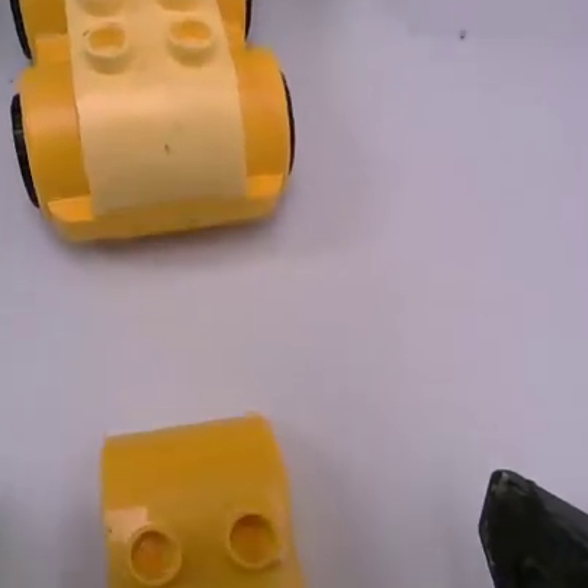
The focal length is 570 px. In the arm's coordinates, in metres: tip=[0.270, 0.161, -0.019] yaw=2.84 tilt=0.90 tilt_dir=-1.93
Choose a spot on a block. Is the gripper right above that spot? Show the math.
Block: at (199, 510)
Going straight down, the gripper lands at: (228, 507)
Gap right in the picture ~ -0.005 m
Gap up in the picture ~ -0.001 m
Picture right, in the arm's axes = (cos(yaw), sin(yaw)) = (cos(2.84), sin(2.84)) = (-0.955, 0.297)
Picture up, in the arm's axes = (-sin(yaw), cos(yaw)) = (-0.297, -0.955)
Move = gap right * picture right + gap up * picture up = -0.005 * (-0.955, 0.297) + (-0.001) * (-0.297, -0.955) = (0.005, -0.001) m
New position = tip + move = (0.270, 0.161) + (0.005, -0.001) = (0.275, 0.160) m
Length of the move = sqrt(0.005**2 + (-0.001)**2) = 0.005 m
Lined up (within 0.02 m)? 0.005 < 0.02, so yes
